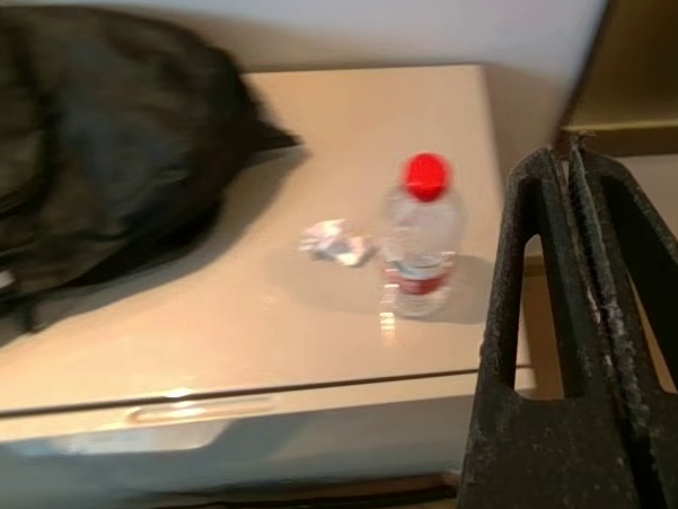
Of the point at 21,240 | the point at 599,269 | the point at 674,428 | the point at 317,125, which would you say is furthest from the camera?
the point at 317,125

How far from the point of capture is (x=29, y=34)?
2.362 ft

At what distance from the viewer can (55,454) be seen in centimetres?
76.2

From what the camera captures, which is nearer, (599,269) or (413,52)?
(599,269)

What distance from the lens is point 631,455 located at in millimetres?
75

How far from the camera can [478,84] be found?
0.830 m

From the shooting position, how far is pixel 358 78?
82.5 centimetres

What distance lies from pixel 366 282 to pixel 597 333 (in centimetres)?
64.1

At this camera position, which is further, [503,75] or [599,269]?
[503,75]

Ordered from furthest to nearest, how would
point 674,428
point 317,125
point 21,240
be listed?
1. point 317,125
2. point 21,240
3. point 674,428

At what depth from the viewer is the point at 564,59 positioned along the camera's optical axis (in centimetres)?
85.4

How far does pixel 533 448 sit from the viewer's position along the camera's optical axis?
76 mm

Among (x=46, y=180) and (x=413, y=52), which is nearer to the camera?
(x=46, y=180)

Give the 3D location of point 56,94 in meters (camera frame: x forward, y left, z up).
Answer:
(0.711, 0.257, 0.149)

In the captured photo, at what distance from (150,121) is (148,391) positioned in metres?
0.244

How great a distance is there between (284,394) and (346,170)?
238 mm

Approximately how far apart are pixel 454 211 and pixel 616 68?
0.502 meters

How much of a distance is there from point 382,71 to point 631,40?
1.043 ft

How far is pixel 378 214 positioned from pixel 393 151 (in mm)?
78

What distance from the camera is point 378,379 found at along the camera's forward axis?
2.276ft

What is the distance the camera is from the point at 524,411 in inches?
3.15

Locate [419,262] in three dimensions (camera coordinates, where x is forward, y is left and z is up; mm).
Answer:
(599, -67, -7)

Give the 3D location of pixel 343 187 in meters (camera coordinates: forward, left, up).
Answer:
(0.770, -0.007, 0.070)
